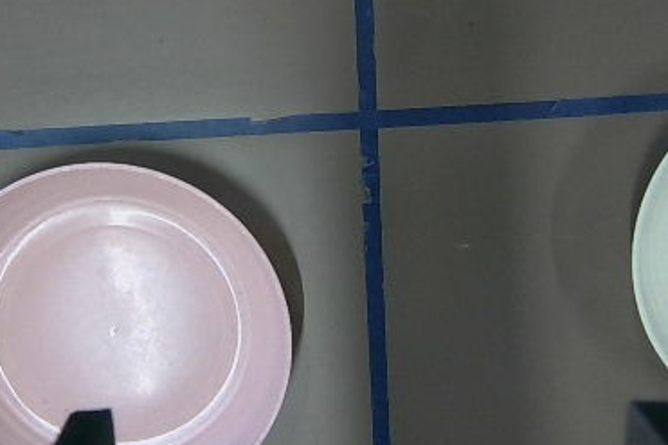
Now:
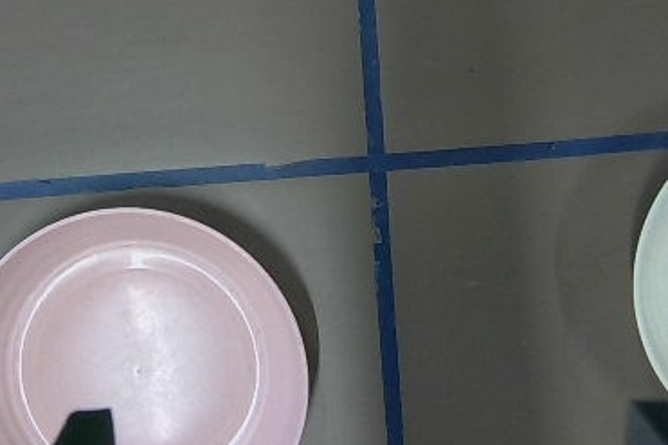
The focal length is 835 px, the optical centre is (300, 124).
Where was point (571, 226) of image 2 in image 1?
[569, 189]
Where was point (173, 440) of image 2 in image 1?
[151, 400]
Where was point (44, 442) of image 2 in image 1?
[18, 403]
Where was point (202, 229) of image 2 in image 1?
[183, 187]
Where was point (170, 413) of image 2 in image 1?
[147, 373]
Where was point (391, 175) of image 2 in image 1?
[383, 133]
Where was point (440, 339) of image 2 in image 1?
[429, 303]
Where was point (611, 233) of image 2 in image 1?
[610, 197]
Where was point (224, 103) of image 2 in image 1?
[207, 53]
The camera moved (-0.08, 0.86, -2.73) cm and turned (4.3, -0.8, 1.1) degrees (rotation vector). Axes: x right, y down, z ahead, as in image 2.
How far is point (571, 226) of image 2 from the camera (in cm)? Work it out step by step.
In image 1: (569, 189)
Lens distortion: small
Without the rotation = (569, 189) rotated by (-4.3, 0.8, -1.1) degrees = (586, 248)
Parallax in y = 248 − 226 = 22 px
Pixels from centre = 248 − 124 = 124 px
Depth = (focal length × move down − pixels from centre × move ahead) / parallax = (835 × 0.86 − 124 × (-2.73)) / 22 = (718.1 − (-338.52)) / 22 = 1056.62 / 22 = 48.0 cm
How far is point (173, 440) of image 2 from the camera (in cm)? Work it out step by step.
In image 1: (151, 400)
Lens distortion: small
Without the rotation = (151, 400) rotated by (-4.3, 0.8, -1.1) degrees = (165, 473)
Parallax in y = 473 − 440 = 33 px
Pixels from centre = 473 − 124 = 349 px
Depth = (focal length × move down − pixels from centre × move ahead) / parallax = (835 × 0.86 − 349 × (-2.73)) / 33 = (718.1 − (-952.77)) / 33 = 1670.87 / 33 = 50.6 cm
